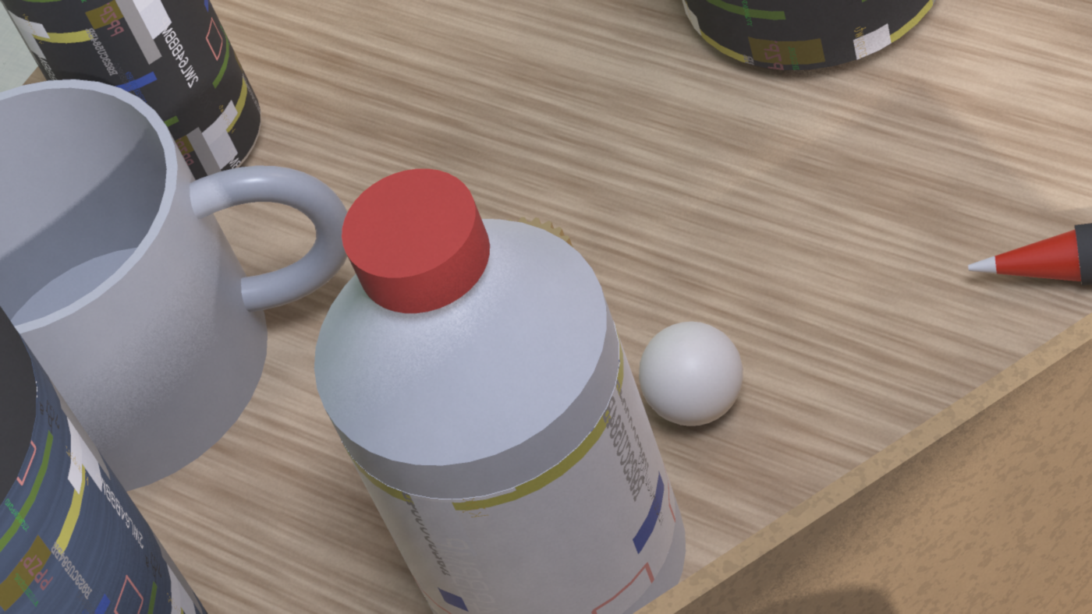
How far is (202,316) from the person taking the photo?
2.199 feet

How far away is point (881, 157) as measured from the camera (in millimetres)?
702

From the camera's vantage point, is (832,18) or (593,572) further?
(832,18)

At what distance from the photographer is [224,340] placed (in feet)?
2.241

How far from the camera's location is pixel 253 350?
70.1 cm

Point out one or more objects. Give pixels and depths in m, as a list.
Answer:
- bottle [494,410]: 0.547 m

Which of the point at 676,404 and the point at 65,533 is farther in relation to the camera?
the point at 676,404

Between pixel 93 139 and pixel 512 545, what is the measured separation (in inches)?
7.89

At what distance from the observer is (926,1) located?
0.719 m

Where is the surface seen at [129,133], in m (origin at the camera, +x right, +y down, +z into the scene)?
(-0.116, -0.048, 0.691)

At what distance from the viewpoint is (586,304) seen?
0.562 meters

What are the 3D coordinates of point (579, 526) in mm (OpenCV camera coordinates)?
(8, 51, 581)

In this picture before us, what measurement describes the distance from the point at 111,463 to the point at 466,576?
5.36 inches

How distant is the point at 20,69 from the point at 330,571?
4.018ft

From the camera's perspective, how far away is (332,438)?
68.7 centimetres

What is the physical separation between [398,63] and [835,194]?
15.1 centimetres

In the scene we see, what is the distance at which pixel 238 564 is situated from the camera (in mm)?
669

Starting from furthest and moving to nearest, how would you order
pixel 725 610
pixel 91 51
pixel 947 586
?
pixel 91 51, pixel 947 586, pixel 725 610
